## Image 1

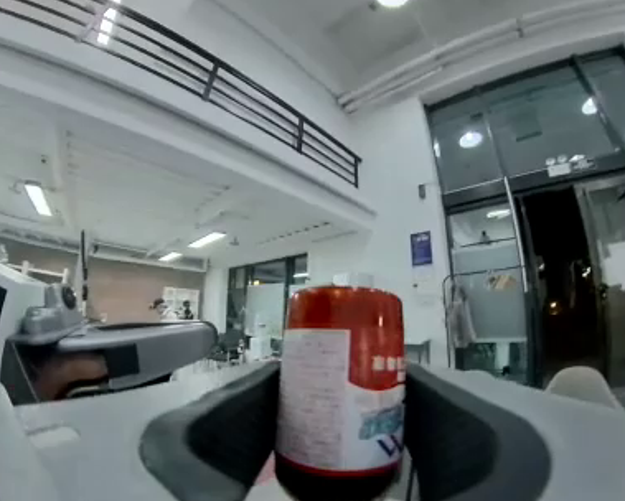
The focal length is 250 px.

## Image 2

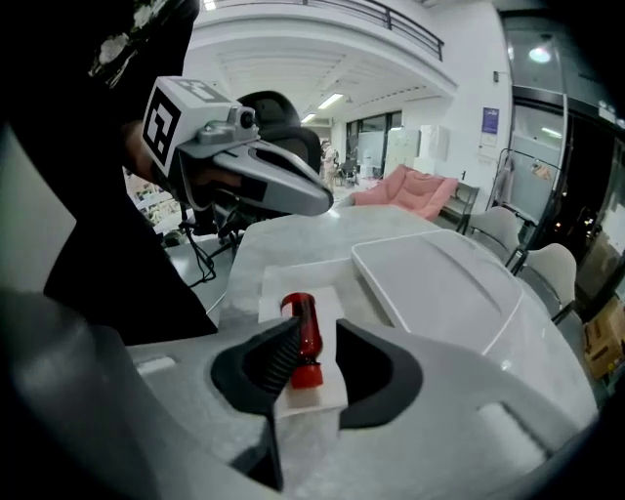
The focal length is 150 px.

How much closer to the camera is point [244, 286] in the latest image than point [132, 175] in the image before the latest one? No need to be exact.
2.3 m.
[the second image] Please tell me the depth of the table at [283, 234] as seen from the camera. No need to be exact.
About 0.4 m.
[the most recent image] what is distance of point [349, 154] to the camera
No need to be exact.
About 5.4 m.
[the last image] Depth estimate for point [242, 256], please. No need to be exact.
About 0.3 m.
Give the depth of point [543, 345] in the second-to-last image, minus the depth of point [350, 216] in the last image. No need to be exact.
1.7 m.
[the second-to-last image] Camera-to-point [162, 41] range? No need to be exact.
About 2.1 m.
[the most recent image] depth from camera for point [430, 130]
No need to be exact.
About 1.9 m.
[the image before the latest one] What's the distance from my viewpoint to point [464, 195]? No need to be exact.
About 3.1 m.
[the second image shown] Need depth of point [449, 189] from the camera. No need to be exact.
About 0.9 m.
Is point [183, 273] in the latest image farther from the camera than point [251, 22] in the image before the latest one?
No.
